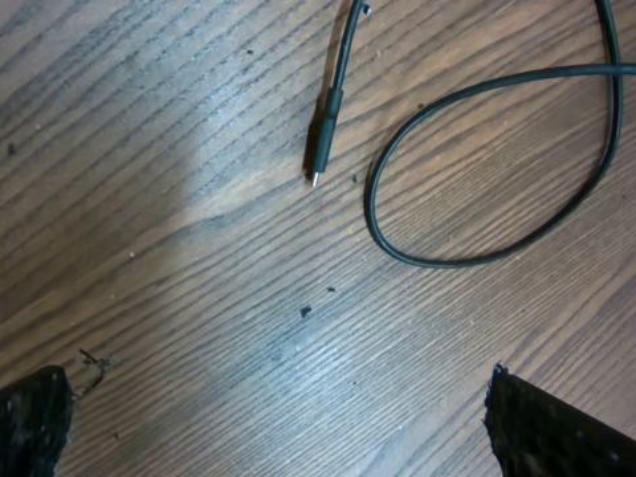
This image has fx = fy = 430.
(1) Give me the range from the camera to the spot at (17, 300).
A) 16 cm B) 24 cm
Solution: A) 16 cm
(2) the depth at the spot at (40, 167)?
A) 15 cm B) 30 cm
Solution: A) 15 cm
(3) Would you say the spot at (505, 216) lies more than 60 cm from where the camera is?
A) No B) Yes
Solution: A) No
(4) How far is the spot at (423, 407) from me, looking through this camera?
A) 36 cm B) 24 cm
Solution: B) 24 cm
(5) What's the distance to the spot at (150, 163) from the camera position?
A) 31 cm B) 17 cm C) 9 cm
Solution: B) 17 cm
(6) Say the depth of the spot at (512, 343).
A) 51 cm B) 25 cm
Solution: B) 25 cm
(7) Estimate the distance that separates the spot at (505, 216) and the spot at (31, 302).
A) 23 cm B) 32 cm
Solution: A) 23 cm
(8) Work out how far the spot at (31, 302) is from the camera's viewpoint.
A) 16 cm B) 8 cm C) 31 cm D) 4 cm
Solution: A) 16 cm
